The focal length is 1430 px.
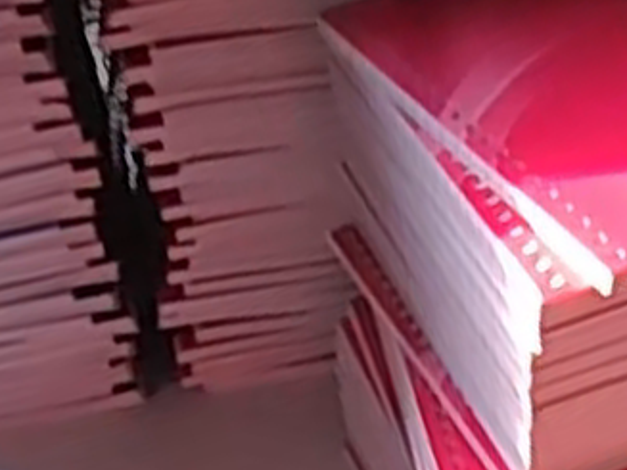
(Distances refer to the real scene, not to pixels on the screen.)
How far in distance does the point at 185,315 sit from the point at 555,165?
224 mm

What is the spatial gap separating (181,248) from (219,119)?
0.183 feet

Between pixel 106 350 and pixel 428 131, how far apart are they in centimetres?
20.9

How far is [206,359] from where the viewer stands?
545 mm

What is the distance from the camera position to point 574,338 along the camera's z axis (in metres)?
0.324

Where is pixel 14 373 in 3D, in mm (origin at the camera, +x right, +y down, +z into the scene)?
(-104, 49, 534)

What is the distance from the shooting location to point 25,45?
17.29 inches

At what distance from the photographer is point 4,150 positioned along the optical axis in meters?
0.469

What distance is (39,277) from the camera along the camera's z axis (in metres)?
0.514

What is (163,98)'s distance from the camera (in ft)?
1.539

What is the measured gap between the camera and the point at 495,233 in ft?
1.103

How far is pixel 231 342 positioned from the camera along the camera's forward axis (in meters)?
0.543

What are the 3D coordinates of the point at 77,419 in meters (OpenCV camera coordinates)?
(-0.084, 0.067, 0.545)

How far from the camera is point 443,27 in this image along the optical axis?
40.5cm

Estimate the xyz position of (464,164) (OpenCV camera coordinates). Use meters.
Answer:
(0.037, -0.017, 0.351)
